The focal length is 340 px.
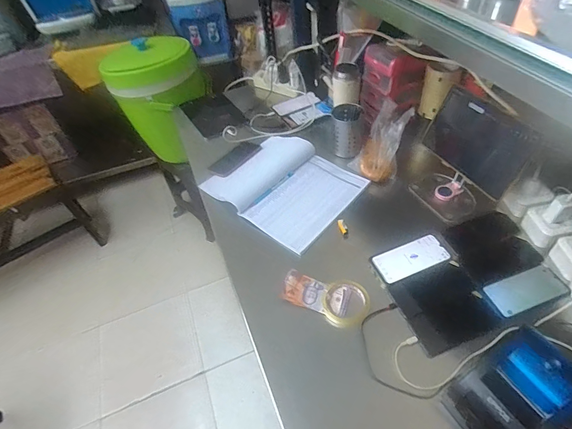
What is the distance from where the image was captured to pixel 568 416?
45.2 cm

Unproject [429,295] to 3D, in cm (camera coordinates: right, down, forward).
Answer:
(29.4, 16.6, 68.7)

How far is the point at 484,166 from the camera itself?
78.3 centimetres

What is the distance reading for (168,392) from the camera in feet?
4.41

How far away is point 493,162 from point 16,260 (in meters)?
1.90

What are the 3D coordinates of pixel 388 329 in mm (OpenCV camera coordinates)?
(199, 221, 652)

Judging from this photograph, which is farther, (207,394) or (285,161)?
(207,394)

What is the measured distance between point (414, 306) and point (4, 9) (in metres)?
2.40

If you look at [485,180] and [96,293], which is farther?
[96,293]

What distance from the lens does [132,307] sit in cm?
180.0

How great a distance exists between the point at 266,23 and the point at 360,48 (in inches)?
28.19

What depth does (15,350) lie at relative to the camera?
1477 mm

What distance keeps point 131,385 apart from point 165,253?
0.73m

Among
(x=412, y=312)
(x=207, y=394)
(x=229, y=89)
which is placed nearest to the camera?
(x=412, y=312)

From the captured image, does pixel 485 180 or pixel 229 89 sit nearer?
pixel 485 180

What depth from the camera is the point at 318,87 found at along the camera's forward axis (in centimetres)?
124.6

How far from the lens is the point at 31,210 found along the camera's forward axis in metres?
1.73

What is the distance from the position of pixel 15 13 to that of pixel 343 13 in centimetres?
191.3

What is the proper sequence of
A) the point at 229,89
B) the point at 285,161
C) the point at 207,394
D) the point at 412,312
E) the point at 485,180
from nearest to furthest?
1. the point at 412,312
2. the point at 485,180
3. the point at 285,161
4. the point at 207,394
5. the point at 229,89

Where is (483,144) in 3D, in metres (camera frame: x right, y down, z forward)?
(0.466, -0.164, 0.783)

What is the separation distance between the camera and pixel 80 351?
4.909 feet

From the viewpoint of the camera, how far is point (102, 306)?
1.74 metres

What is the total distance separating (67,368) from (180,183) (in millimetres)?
980
